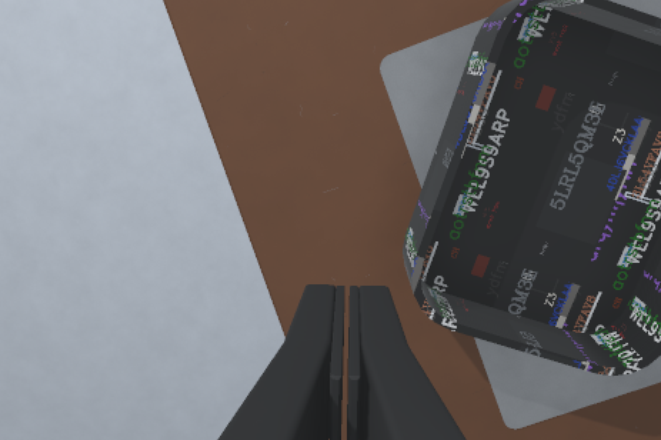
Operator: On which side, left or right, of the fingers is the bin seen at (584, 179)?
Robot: Right, judging by the image.
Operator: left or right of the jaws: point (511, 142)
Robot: I'm going with right.
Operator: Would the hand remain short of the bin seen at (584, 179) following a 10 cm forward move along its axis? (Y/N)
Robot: Y.
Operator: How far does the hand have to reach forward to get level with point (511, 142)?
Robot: Point (511, 142) is 27.9 cm ahead.
